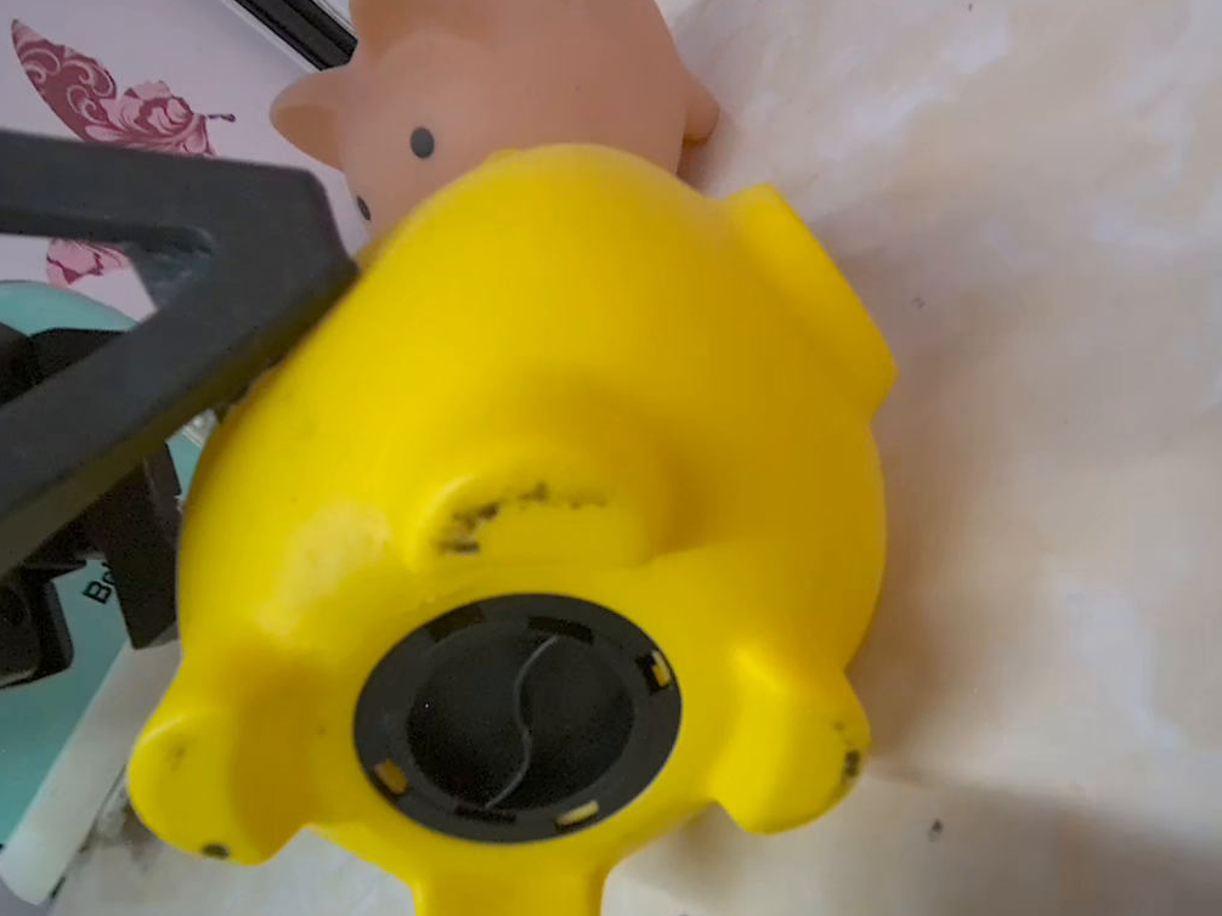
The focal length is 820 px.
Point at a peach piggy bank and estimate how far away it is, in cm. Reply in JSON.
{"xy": [510, 27], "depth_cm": 22.1}
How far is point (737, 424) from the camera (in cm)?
10.1
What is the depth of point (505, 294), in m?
0.096
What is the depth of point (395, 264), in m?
0.105
